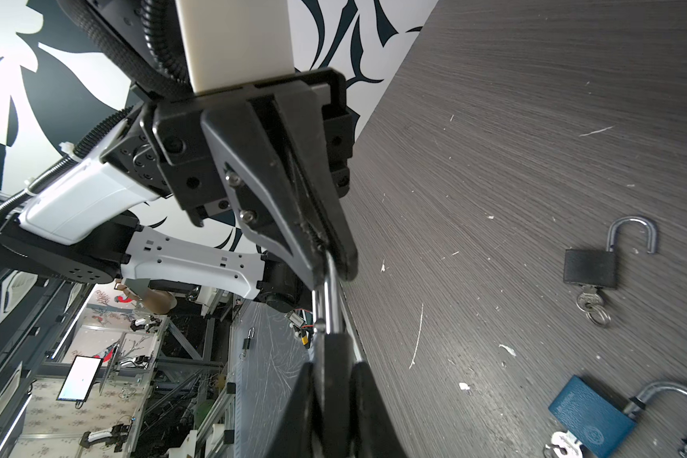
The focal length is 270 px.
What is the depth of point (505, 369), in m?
0.256
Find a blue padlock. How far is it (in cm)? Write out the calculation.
Pixel: (595, 422)
Edge pixels: (575, 437), (605, 400)
Span in pixels = sqrt((605 - 575)^2 + (437 - 400)^2) = 48 px
Physical span ≈ 3.3 cm
Distance from the camera = focal length * physical span / span in pixels = 270 * 3.3 / 48 = 18.6 cm
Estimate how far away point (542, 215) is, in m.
0.271
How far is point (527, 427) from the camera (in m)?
0.229
